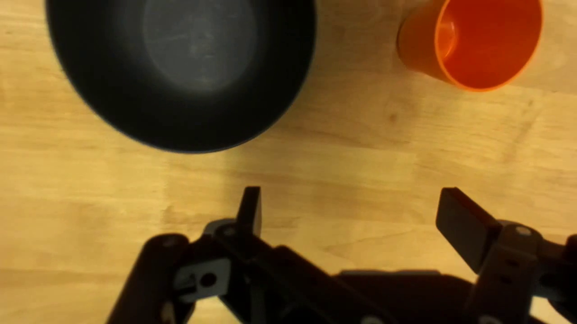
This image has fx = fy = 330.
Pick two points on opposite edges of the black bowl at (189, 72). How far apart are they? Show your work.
Actual span ≈ 15.8 cm
Edges: (67, 76), (306, 76)
Apparent span = 306 − 67 = 239 px
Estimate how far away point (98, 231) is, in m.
0.319
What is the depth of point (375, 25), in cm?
29.1
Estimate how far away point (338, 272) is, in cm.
36.2
